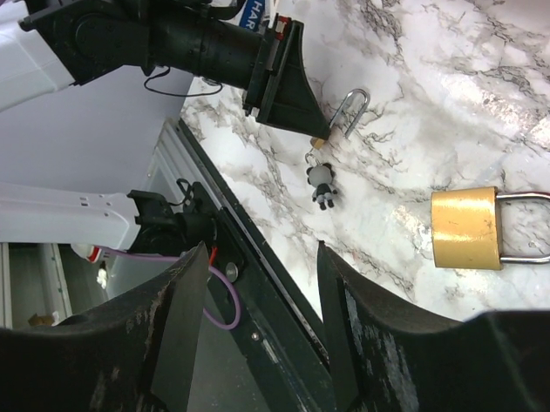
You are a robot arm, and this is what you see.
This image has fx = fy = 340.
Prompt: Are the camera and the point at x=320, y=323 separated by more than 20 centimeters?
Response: yes

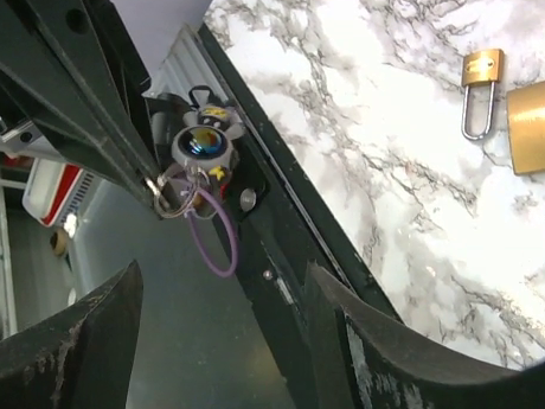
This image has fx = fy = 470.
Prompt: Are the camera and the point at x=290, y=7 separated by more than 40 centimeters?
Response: yes

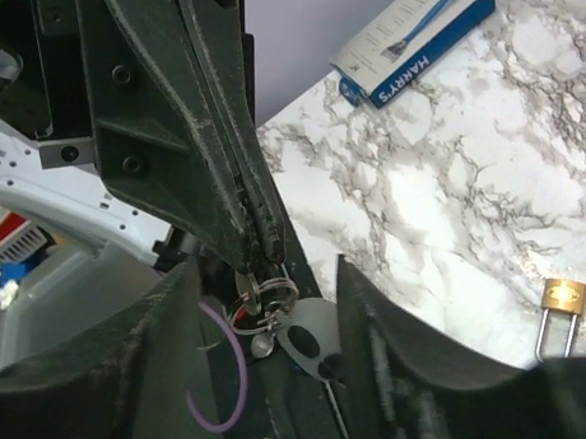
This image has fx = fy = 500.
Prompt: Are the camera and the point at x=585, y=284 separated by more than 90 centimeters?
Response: no

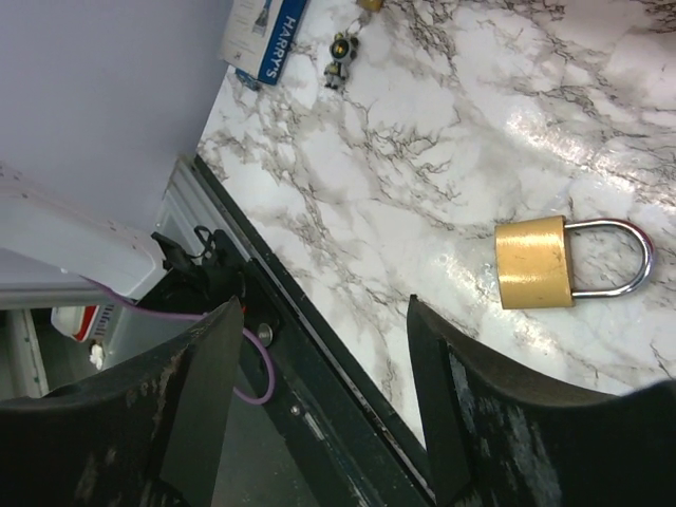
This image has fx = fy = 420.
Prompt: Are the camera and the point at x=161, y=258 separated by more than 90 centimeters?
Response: no

